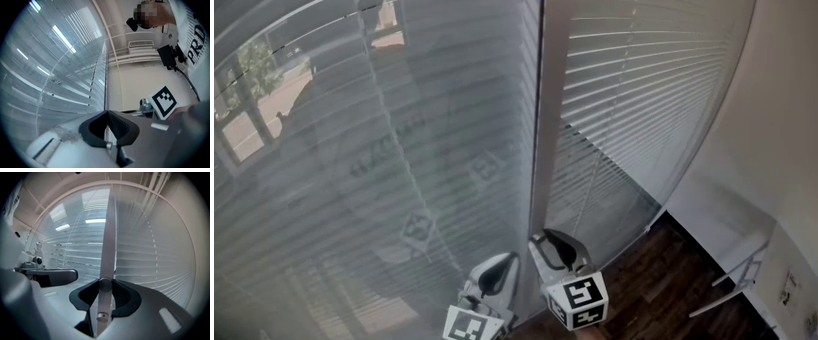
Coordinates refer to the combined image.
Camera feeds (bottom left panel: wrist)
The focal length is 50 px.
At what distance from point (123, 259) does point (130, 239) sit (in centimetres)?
8.8

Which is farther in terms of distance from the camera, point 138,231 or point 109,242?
point 138,231

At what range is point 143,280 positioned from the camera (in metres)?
0.149

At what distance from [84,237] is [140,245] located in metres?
0.237

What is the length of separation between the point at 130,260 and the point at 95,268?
0.133m

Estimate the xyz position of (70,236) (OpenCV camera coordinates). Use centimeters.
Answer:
(-18.4, -9.7, 21.7)

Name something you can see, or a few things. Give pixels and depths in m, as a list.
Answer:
- thin tilt rod (106, 284): 0.095 m

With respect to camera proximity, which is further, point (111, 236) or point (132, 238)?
point (132, 238)

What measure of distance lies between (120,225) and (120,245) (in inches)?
3.70

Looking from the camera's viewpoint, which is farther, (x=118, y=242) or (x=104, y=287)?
(x=118, y=242)

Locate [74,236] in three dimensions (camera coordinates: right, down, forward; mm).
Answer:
(-149, -88, 211)

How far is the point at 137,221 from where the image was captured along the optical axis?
195mm

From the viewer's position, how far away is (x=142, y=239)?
176mm

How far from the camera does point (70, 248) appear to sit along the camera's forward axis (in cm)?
20.2

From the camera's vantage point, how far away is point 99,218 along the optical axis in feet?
0.725

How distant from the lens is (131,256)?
166 mm

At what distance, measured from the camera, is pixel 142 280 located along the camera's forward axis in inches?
5.89

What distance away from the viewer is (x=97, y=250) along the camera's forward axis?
188mm
